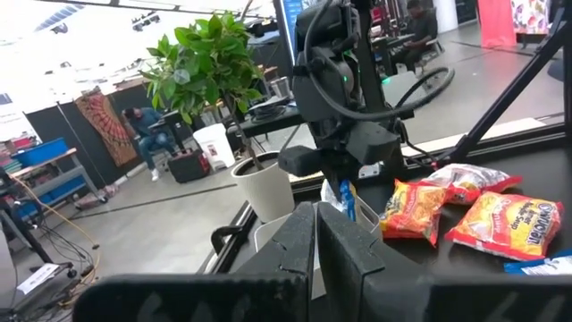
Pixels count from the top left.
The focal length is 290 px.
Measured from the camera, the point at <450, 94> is 361 cm away.
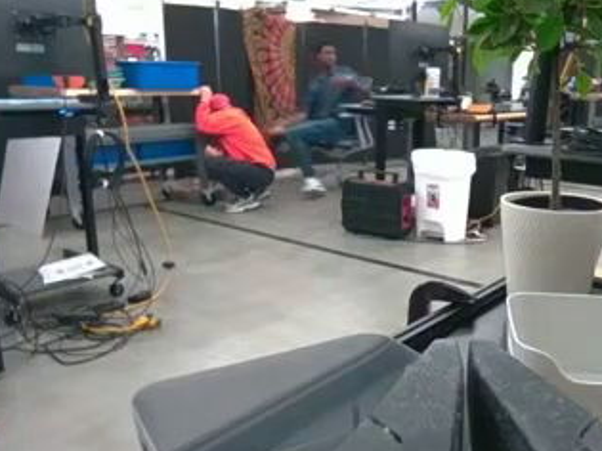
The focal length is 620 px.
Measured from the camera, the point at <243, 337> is 273 cm away.
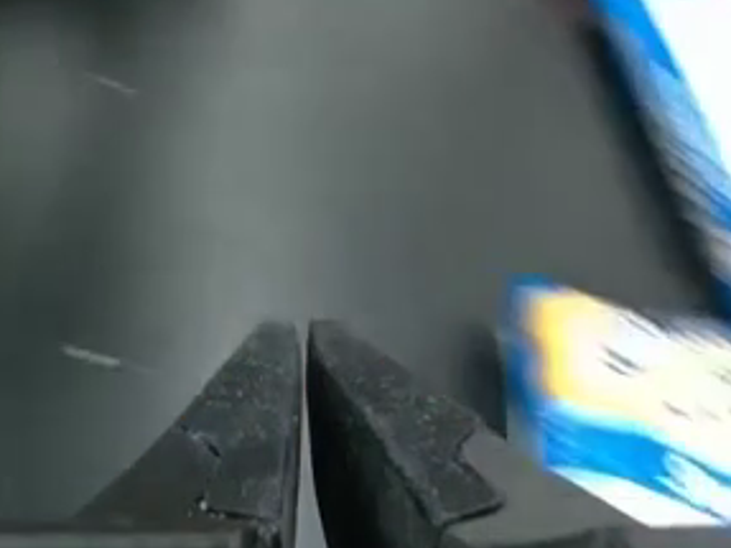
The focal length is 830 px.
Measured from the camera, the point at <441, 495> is 6 cm away.
